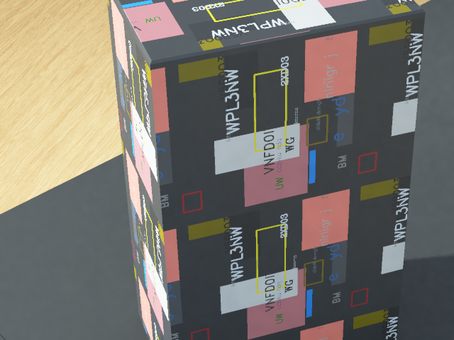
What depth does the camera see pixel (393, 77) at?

approx. 37.3 cm

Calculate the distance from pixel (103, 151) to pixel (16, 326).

approx. 235.9 cm

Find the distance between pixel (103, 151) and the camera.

approx. 282.2 cm

